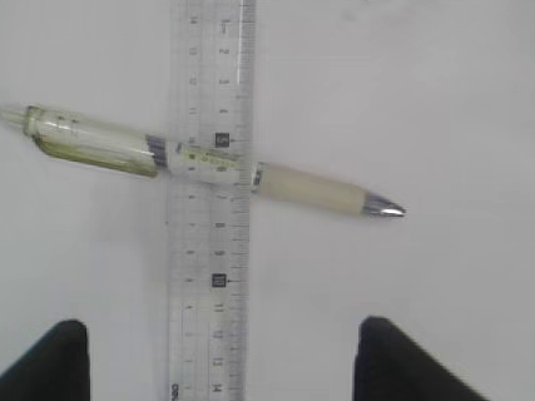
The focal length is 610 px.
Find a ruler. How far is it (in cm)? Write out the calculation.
Pixel: (213, 3)
Opposite edges: (168, 200), (248, 202)
Apparent size = sqrt((248 - 168)^2 + (202 - 200)^2) = 80 px
True size ≈ 2.9 cm
Depth = focal length * true size / apparent size = 610 * 2.9 / 80 = 22.1 cm
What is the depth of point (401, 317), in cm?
22.8
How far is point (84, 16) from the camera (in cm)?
22.2
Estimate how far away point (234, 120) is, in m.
0.213
